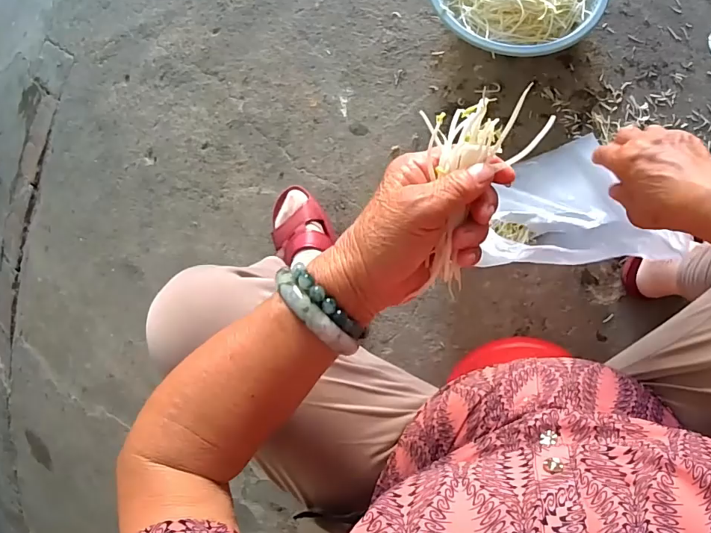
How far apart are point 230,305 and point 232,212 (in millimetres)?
544

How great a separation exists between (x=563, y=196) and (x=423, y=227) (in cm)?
42.4

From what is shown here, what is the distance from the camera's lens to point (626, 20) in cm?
60.7

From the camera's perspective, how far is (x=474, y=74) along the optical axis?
70.0 centimetres

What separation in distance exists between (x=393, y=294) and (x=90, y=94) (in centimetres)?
112.8

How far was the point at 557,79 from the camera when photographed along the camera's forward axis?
2.148 feet

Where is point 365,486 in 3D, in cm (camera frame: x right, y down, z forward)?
(0.2, 19.9, 38.3)

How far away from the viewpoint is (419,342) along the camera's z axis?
2.481 feet

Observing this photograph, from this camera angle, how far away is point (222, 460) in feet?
0.898

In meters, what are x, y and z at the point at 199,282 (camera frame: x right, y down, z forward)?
(-0.132, 0.015, 0.371)

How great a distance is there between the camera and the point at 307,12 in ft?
2.589

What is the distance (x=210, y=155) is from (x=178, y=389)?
689mm

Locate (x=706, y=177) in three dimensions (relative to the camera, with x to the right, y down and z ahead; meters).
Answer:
(0.235, -0.057, 0.241)

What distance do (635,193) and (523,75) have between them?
461mm

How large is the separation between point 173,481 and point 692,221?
1.248 ft

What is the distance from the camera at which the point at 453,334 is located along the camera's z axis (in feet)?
2.421

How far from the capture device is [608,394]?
1.103ft

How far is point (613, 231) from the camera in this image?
1.675 feet
